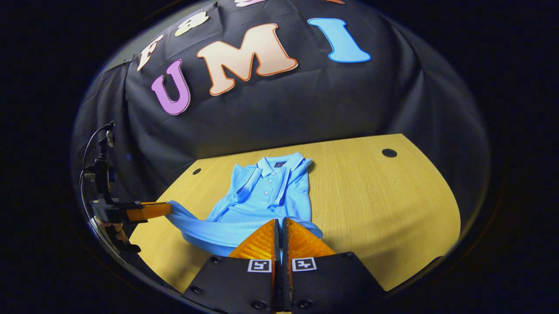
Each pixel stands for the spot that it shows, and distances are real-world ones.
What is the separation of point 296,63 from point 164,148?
0.900 m

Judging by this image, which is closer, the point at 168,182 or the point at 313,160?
the point at 313,160

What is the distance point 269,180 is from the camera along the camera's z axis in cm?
38.5

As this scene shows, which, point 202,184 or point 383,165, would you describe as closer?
point 383,165

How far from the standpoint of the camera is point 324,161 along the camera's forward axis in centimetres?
42.2

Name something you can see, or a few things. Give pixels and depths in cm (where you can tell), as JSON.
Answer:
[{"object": "cable", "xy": [89, 142]}, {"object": "hem", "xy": [218, 229], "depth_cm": 15.1}]

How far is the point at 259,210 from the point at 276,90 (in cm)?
43.0

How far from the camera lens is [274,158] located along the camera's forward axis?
1.636 feet

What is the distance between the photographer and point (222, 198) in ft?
1.150

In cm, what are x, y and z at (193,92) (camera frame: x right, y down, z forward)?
(-37.8, -33.5, 45.1)

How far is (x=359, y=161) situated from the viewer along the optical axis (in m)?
0.375

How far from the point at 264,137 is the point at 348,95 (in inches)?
15.00

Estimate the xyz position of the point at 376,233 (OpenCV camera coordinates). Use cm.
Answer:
(17.8, 15.4, 17.8)

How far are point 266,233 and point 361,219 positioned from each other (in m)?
0.215

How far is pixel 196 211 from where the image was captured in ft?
1.124

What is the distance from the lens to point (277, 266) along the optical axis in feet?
0.206

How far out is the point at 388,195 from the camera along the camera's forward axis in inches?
9.37

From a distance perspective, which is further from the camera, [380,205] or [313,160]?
[313,160]
